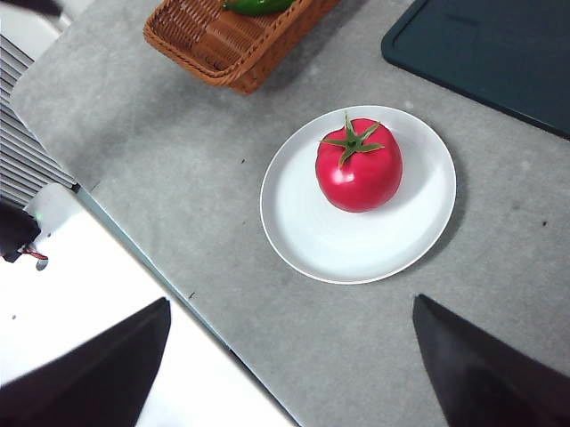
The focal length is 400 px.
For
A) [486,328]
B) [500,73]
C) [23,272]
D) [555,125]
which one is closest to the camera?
[486,328]

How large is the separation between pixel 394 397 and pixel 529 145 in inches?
9.64

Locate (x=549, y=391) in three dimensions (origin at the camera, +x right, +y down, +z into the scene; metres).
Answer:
(0.046, 0.032, 0.072)

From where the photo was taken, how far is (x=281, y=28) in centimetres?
43.1

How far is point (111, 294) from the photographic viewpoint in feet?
1.471

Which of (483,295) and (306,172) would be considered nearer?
(483,295)

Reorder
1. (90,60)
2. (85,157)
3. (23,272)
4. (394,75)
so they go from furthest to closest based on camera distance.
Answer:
(90,60) > (85,157) > (23,272) > (394,75)

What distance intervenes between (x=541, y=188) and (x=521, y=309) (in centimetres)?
10.4

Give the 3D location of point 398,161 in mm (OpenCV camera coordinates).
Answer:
(92, -44, 349)

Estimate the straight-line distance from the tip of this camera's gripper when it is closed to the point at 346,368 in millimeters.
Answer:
242

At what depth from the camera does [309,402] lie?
0.337m

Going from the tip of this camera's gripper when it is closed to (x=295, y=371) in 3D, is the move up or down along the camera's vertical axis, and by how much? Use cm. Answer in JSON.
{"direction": "down", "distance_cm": 10.9}

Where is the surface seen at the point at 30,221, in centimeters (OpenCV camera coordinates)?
(-33.4, 1.1, 51.6)

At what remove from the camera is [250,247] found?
0.413 meters

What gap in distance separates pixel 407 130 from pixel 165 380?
337 millimetres

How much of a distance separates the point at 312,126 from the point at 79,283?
1.058ft

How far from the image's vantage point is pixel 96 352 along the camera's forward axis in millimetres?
88

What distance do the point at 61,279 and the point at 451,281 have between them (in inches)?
17.10

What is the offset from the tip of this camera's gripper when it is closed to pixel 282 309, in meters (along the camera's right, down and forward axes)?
(-0.010, 0.061, 0.253)

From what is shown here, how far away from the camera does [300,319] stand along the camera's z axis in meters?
0.367

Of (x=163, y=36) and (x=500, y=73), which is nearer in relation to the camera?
(x=500, y=73)

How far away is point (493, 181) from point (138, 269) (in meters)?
0.373

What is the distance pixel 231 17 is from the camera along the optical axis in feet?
1.793

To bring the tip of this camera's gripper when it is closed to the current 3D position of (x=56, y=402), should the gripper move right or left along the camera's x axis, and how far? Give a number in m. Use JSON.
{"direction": "left", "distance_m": 0.043}

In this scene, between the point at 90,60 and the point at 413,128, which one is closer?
the point at 413,128

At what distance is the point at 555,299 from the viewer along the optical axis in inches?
12.03

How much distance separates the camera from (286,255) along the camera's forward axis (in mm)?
381
